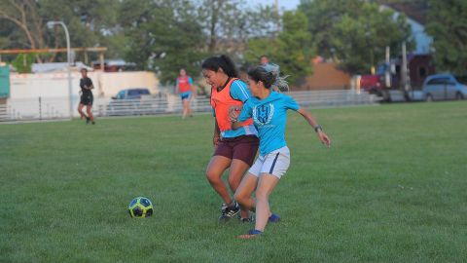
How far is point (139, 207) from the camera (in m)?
8.117
